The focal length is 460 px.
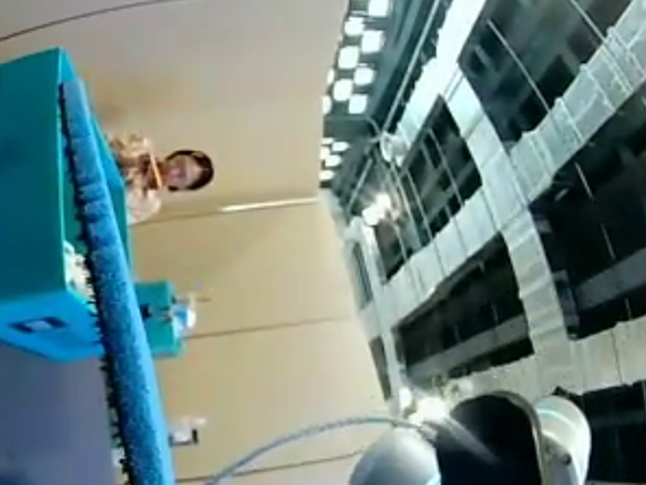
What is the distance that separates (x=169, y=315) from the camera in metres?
1.81

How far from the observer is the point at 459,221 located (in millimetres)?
5860

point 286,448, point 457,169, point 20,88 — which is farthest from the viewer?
point 457,169

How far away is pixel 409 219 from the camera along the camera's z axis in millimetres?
6934

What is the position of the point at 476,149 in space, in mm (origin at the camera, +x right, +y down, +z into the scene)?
(1897, -1167, 5323)

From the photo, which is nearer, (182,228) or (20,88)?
(20,88)

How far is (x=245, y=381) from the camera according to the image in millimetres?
2291

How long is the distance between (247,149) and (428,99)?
3854 mm

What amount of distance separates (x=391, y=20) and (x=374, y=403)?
4.54 metres

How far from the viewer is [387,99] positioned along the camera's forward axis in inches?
251.75

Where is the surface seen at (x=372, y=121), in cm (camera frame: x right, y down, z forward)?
(80.4, -179.9, 673.5)

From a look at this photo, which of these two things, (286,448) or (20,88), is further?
(286,448)

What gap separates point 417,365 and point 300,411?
16.748ft

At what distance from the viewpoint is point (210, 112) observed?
244.3cm

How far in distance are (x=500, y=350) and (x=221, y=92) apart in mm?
4840

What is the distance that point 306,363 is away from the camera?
7.938 ft

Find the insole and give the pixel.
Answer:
(121, 346)

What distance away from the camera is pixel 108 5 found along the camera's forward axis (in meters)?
1.67
